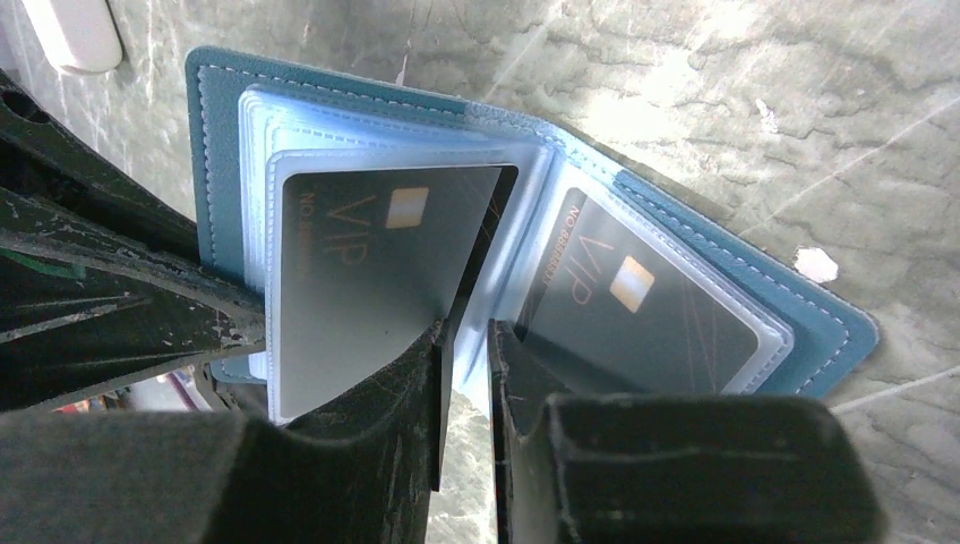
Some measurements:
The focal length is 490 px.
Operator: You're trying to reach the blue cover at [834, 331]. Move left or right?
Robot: Right.
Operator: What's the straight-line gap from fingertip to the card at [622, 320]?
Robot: 5.1 cm.
